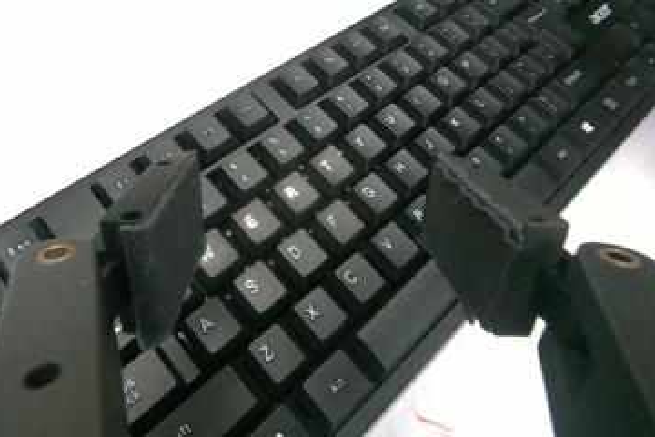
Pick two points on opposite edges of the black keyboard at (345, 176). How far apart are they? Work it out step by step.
Actual size ≈ 13.2 cm
Opposite edges: (281, 65), (442, 345)
Apparent size = √((442 − 281)² + (345 − 65)²) = 323 px
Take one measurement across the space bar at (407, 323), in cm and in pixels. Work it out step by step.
Actual size ≈ 1.6 cm
Opposite edges: (387, 303), (422, 338)
Apparent size = √((422 − 387)² + (338 − 303)²) = 49 px
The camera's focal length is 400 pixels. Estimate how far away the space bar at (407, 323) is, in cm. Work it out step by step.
Depth = focal length × actual size ÷ apparent size = 400 × 1.6 ÷ 49 = 13.1 cm
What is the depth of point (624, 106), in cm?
18.9
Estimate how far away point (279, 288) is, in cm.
13.0
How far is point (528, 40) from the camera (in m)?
0.20
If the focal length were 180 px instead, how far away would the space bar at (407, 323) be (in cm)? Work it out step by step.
Depth = focal length × actual size ÷ apparent size = 180 × 1.6 ÷ 49 = 5.9 cm
